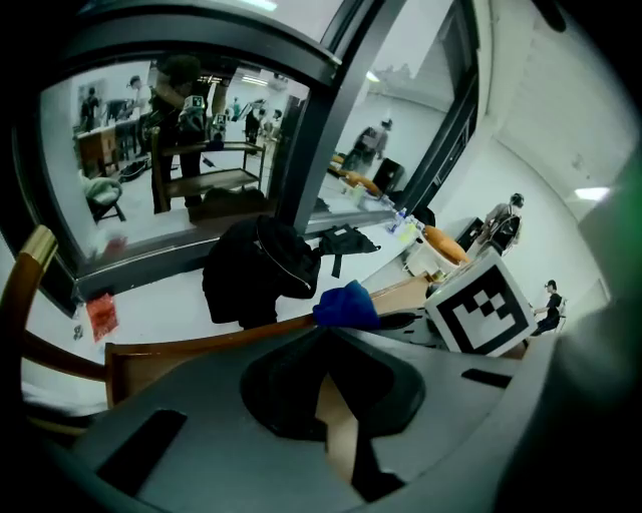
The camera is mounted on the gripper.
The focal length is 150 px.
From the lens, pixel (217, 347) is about 12.9 cm away.
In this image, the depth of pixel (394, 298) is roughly 29.3 cm.
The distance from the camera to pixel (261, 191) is 65.3 cm.
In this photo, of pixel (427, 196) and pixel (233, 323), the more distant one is pixel (427, 196).
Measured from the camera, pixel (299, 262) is 58.5 cm away.
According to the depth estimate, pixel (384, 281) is 139.5 cm from the camera.
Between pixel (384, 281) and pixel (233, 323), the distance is 132.1 cm.
